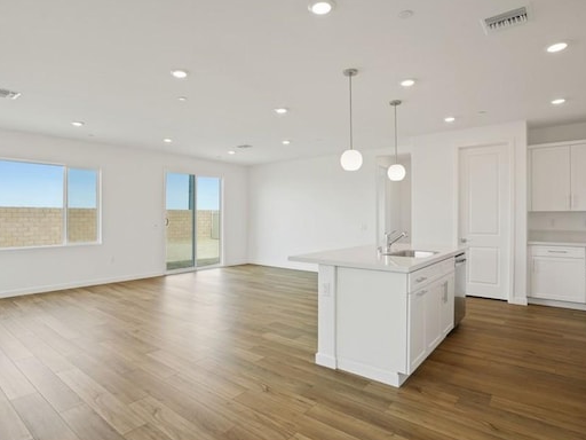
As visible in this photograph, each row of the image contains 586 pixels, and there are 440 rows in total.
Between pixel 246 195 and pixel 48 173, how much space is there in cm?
482

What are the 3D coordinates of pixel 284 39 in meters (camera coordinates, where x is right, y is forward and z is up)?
(-0.08, 2.62, 1.40)

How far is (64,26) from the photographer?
2.34 m

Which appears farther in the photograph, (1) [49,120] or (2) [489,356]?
(1) [49,120]

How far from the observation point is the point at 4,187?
17.0 feet

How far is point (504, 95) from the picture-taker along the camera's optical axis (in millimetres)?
4035

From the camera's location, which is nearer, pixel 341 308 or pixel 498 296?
pixel 341 308

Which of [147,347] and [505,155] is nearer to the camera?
[147,347]

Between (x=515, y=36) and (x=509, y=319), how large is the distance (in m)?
3.34

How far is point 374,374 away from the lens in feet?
8.96

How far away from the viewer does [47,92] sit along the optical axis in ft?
11.8

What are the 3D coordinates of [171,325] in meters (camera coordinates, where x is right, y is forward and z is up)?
(-1.48, 3.92, -1.28)

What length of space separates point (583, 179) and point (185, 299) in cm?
609

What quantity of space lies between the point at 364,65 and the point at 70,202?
5.64 m

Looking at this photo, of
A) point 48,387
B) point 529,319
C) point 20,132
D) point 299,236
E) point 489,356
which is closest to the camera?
point 48,387

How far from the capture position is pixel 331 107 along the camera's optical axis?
4.35 meters

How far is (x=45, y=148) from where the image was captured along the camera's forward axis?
557 centimetres

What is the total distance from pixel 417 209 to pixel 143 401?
5.12m

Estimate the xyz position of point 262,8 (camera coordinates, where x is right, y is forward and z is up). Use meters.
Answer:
(-0.21, 2.23, 1.40)

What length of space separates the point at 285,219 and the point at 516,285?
16.7 feet

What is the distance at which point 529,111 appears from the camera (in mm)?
4675

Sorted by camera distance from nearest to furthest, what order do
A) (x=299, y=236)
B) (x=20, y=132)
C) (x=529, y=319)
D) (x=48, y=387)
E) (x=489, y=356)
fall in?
(x=48, y=387) < (x=489, y=356) < (x=529, y=319) < (x=20, y=132) < (x=299, y=236)

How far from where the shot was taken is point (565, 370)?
9.80 feet
